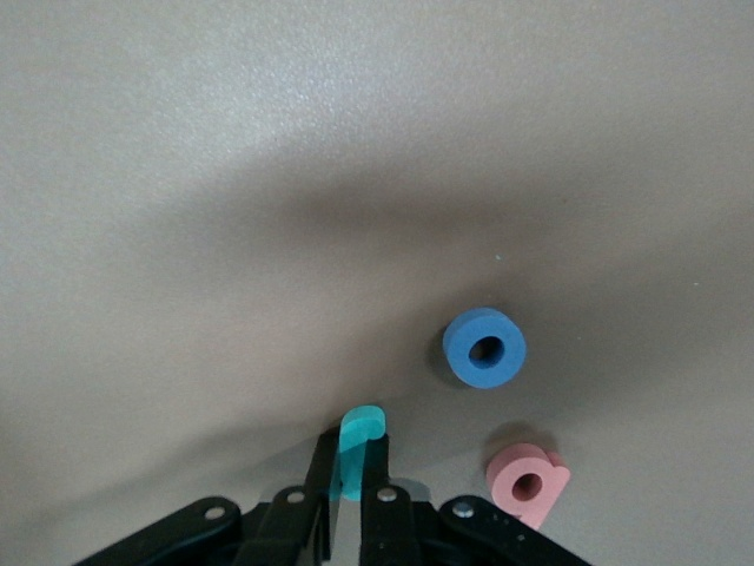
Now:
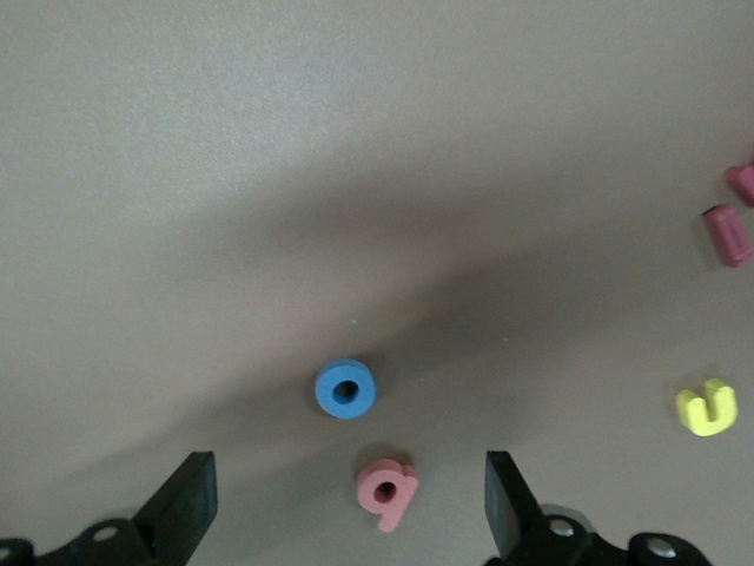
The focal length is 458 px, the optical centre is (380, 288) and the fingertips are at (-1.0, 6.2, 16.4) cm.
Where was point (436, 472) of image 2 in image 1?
[587, 462]
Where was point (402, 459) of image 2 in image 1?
[546, 444]
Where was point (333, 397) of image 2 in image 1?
[470, 359]
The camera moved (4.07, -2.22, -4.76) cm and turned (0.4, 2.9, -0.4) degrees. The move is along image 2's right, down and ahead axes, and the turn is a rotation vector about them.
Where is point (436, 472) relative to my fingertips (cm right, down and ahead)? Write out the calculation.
In image 1: (587, 462)
Lens distortion: small
With the camera's turn undone = (587, 462) rotated by (-0.4, -2.9, 0.4) degrees = (559, 463)
Parallax in x = 559 - 436 = 123 px
Pixels from centre = 559 - 380 = 179 px
Depth = (focal length * move right - pixels from centre * move ahead) / parallax = (458 * 4.07 - 179 * (-4.76)) / 123 = (1864.06 - (-852.04)) / 123 = 2716.1 / 123 = 22.1 cm
Right of the camera = (x - centre x) * depth / focal length = (436 - 380) * 22.1 / 458 = 2.7 cm
Down from the camera = (y - centre y) * depth / focal length = (472 - 288) * 22.1 / 458 = 8.9 cm
From the fingertips = (right, down, depth) - fingertips = (2.7, 8.9, 22.1) - (-1.0, 6.2, 16.4) = (3.7, 2.7, 5.7) cm
Would closing now pinch that exact spot? no
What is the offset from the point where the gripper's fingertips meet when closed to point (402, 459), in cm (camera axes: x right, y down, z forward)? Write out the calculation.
In image 1: (546, 444)
Lens distortion: small
With the camera's turn undone = (546, 444) rotated by (-0.4, -2.9, 0.4) degrees = (520, 446)
Parallax in x = 520 - 402 = 118 px
Pixels from centre = 520 - 380 = 140 px
Depth = (focal length * move right - pixels from centre * move ahead) / parallax = (458 * 4.07 - 140 * (-4.76)) / 118 = (1864.06 - (-666.4)) / 118 = 2530.46 / 118 = 21.4 cm
Right of the camera = (x - centre x) * depth / focal length = (402 - 380) * 21.4 / 458 = 1.0 cm
Down from the camera = (y - centre y) * depth / focal length = (459 - 288) * 21.4 / 458 = 8.0 cm
From the fingertips = (right, down, depth) - fingertips = (1.0, 8.0, 21.4) - (-1.0, 6.2, 16.4) = (2.0, 1.8, 5.0) cm
Would closing now pinch that exact spot? no
